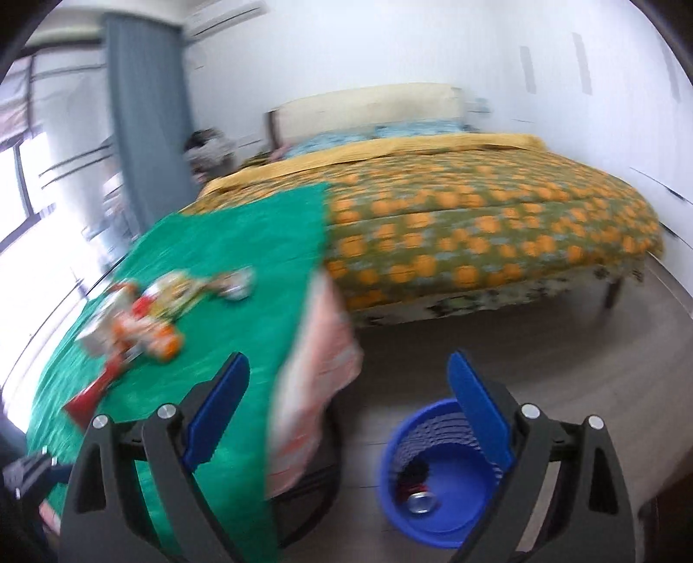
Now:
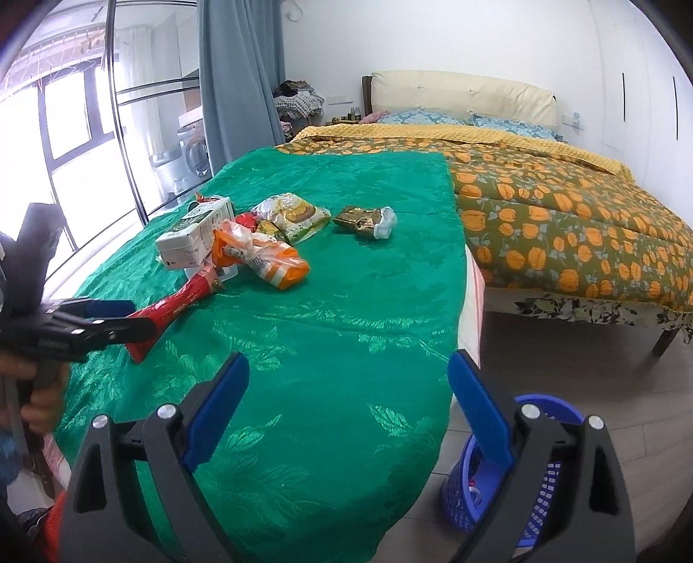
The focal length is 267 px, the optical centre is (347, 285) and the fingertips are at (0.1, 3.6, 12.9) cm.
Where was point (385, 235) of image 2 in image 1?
[242, 295]
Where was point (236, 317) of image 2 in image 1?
[138, 388]
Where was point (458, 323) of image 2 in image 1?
[277, 372]
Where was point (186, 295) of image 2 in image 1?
[106, 376]
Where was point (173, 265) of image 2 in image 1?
[95, 354]
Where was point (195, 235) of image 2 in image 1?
[100, 330]
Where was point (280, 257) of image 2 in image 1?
[157, 336]
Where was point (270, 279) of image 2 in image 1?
[153, 356]
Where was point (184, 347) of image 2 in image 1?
[111, 415]
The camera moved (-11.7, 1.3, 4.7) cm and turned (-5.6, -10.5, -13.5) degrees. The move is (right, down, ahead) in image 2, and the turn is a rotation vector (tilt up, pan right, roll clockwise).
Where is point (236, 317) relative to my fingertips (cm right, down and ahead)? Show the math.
Same point in image 1: (138, 388)
Lens distortion: too large to triangulate
Depth by eye ~ 22.7 cm
Right of the camera ~ -10.1 cm
Down from the camera ~ 2.9 cm
From the fingertips = (right, down, depth) - fingertips = (-10.1, 2.9, 22.7) - (0.1, 3.6, 12.9) = (-10.2, -0.7, 9.8) cm
Would the fingertips close on that exact spot? no
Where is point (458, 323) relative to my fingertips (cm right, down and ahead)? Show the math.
Same point in image 1: (277, 372)
Lens distortion: too large to triangulate
Depth by eye ~ 18.7 cm
Right of the camera ~ 8.3 cm
Down from the camera ~ 2.8 cm
From the fingertips = (right, down, depth) - fingertips = (8.3, 2.8, 18.7) - (0.1, 3.6, 12.9) = (8.2, -0.8, 5.8) cm
Would the fingertips close on that exact spot? no
